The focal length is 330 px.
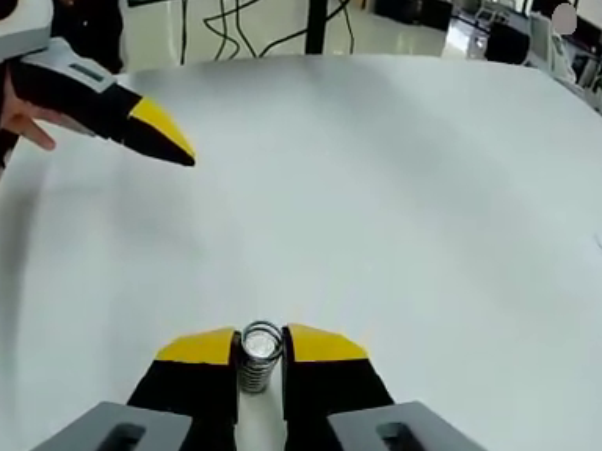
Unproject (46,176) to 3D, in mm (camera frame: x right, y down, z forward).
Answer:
(-227, -39, 233)

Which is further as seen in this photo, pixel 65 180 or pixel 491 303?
pixel 65 180

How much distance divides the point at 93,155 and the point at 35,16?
16.5 cm

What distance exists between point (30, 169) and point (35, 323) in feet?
0.569

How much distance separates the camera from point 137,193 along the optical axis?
23.5cm

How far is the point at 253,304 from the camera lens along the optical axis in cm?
18.6

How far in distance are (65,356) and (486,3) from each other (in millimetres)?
5943

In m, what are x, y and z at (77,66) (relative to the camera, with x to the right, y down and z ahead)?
(-0.134, -0.095, 0.151)

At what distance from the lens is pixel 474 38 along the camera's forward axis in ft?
13.289

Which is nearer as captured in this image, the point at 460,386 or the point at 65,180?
the point at 460,386

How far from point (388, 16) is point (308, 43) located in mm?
4481

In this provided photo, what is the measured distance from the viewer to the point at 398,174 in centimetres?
28.7

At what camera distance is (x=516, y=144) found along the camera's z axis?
1.204ft

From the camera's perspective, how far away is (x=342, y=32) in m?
3.234

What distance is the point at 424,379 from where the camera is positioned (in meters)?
0.164

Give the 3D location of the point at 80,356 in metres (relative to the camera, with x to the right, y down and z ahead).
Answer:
(-0.117, 0.077, 0.144)

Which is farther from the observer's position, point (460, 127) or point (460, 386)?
point (460, 127)

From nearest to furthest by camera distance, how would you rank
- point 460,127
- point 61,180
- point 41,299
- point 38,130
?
point 41,299 < point 38,130 < point 61,180 < point 460,127

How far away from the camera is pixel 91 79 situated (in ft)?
0.500

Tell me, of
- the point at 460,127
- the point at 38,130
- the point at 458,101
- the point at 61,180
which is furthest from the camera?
the point at 458,101

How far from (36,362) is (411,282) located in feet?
0.770

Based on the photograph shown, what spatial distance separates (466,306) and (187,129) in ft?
0.939

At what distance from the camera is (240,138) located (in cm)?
29.9
